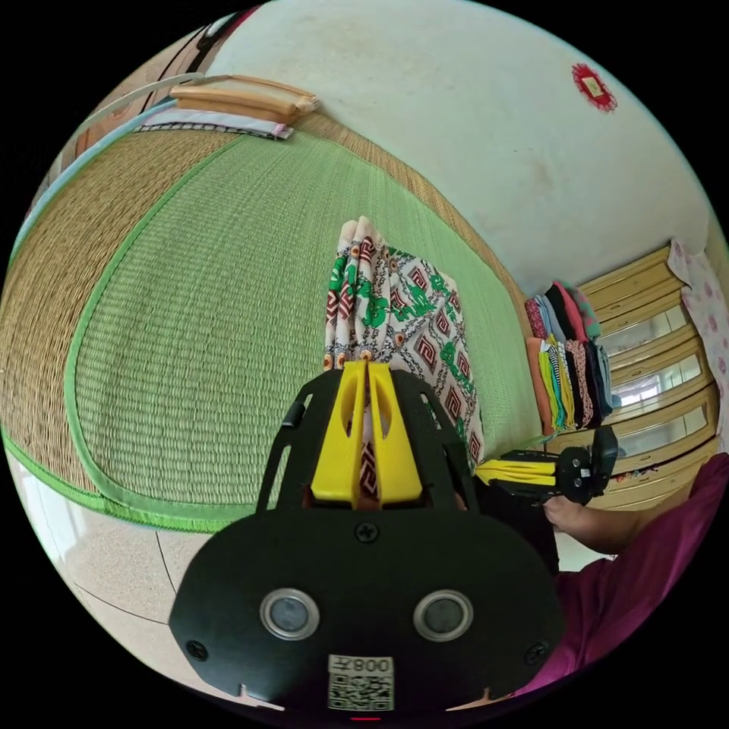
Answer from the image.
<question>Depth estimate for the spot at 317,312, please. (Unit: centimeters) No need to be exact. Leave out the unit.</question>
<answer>29</answer>
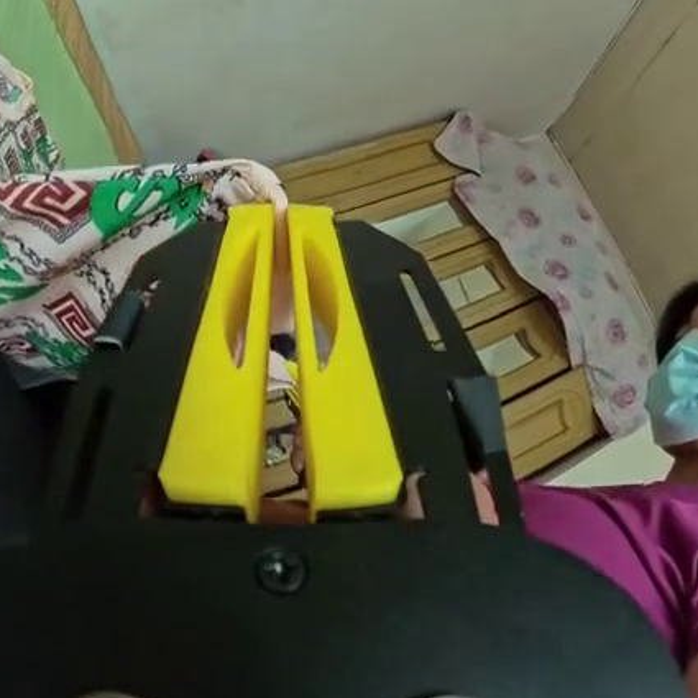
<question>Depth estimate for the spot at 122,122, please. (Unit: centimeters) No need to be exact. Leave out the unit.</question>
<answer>175</answer>
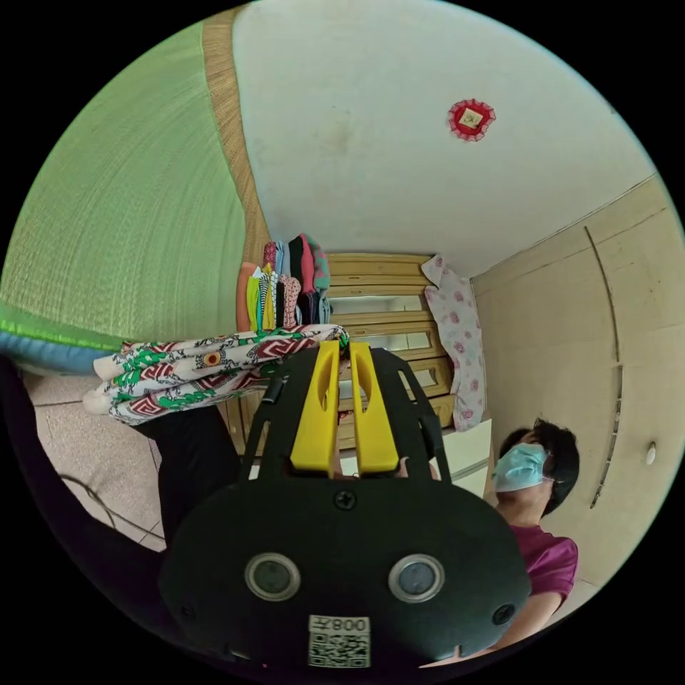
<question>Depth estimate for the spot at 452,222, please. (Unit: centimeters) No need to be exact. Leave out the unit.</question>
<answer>174</answer>
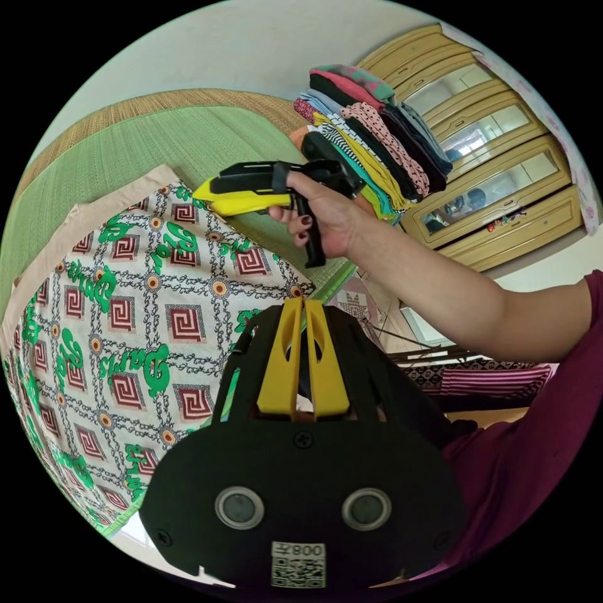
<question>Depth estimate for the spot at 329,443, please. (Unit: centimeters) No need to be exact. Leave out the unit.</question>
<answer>5</answer>
